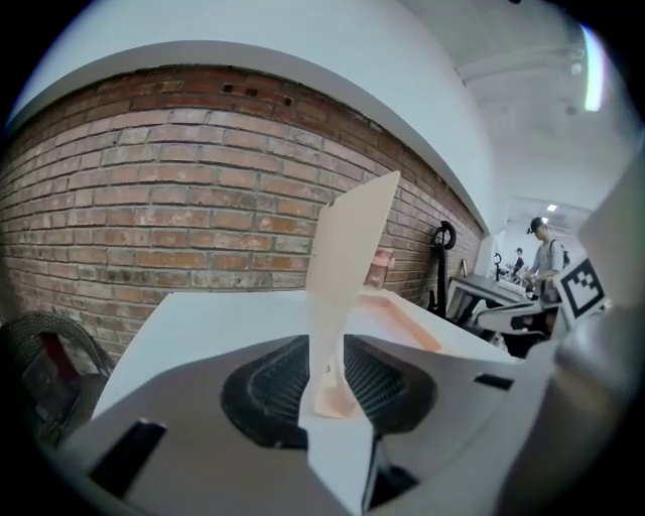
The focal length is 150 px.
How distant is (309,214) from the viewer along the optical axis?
0.476 meters

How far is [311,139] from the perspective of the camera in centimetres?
41.3

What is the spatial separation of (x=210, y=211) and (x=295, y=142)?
0.323m

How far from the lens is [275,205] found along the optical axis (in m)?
0.420

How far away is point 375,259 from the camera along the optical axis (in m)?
0.535

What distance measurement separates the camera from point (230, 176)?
34.3 centimetres

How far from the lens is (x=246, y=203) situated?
381 mm

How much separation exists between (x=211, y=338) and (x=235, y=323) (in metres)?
0.067

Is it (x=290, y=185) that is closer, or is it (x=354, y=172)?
(x=290, y=185)

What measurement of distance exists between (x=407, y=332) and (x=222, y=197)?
1.964 ft

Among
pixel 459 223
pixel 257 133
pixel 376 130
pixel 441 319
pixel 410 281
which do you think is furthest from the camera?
pixel 459 223

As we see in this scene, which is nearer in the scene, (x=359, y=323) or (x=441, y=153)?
(x=359, y=323)

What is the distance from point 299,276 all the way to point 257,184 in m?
0.317

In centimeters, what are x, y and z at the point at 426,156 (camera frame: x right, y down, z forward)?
(50.0, -50.5, 58.0)

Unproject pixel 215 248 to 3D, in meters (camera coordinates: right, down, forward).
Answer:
(-0.307, -0.029, 0.369)

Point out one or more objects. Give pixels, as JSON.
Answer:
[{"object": "cover", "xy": [348, 253]}]

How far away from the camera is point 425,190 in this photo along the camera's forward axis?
738 millimetres

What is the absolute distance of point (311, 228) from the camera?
1.610ft
